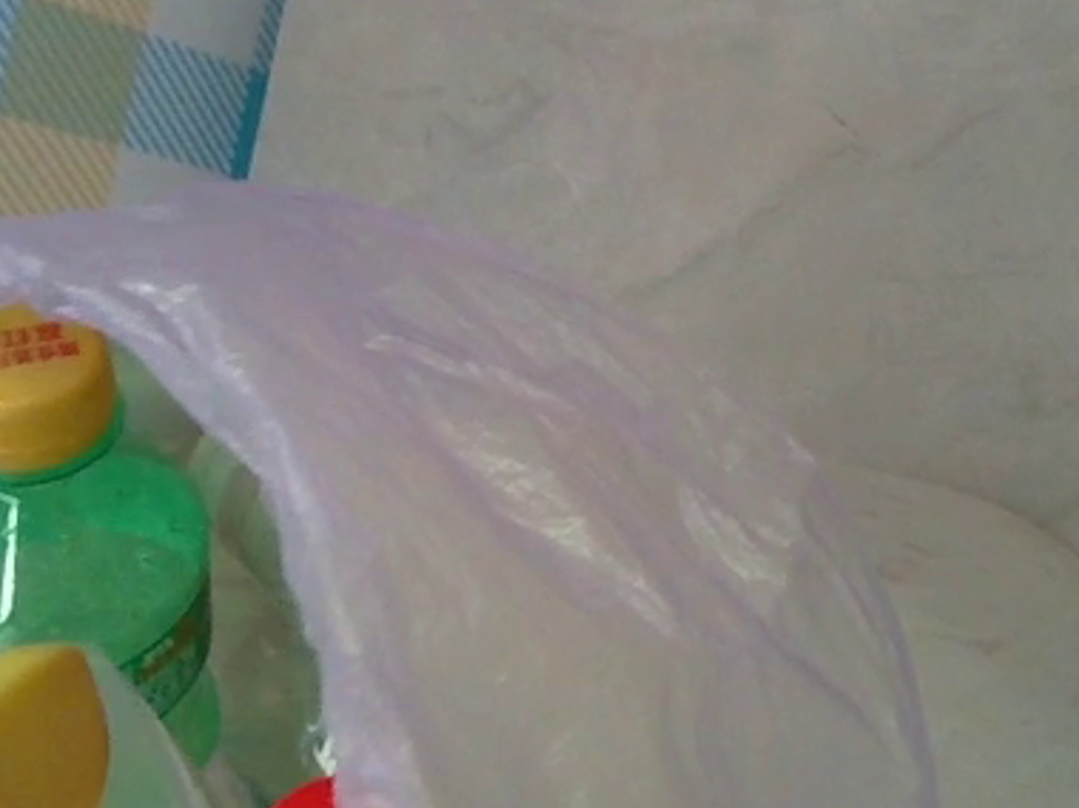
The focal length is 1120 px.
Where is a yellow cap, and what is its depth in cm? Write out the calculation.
Location: (27, 396)
Endpoints: (6, 310), (41, 471)
Size in pixels = √((41 - 6)² + (471 - 310)²) = 165 px
Actual size ≈ 3.1 cm
Depth = focal length · actual size / size in pixels = 1120 · 3.1 / 165 = 21.0 cm
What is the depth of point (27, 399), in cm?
19.7
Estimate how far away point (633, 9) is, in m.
0.566
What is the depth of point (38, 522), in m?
0.213
